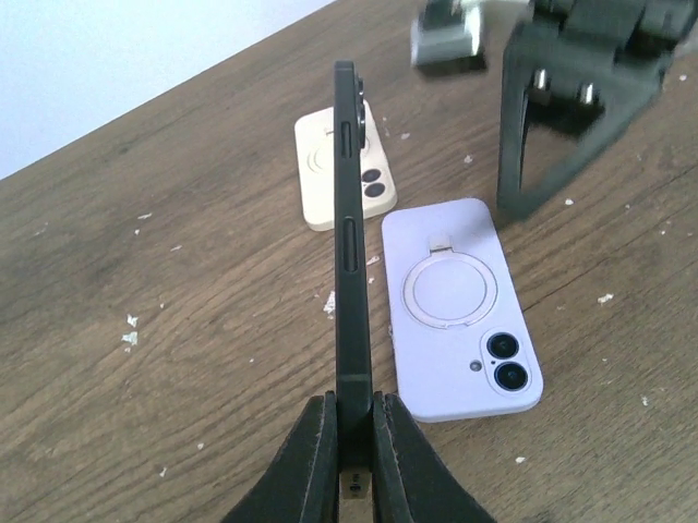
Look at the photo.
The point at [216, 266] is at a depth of 34.9 cm.
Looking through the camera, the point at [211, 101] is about 51.7 cm away.
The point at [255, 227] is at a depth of 36.3 cm.
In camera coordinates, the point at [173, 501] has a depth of 24.6 cm.
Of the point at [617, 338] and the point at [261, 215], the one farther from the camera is the point at [261, 215].
